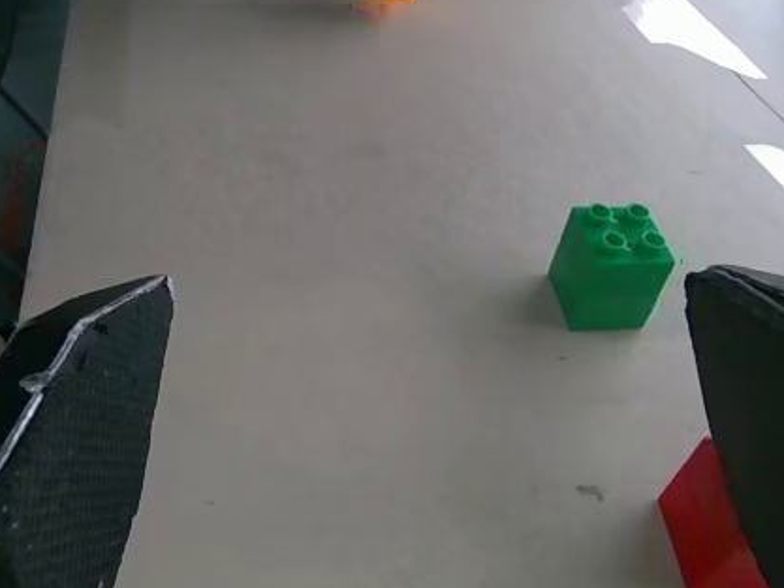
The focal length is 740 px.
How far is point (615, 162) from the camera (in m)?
0.341
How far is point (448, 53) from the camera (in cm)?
40.2
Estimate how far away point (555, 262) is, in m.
0.277
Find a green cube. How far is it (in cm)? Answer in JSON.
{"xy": [611, 265], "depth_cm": 24.5}
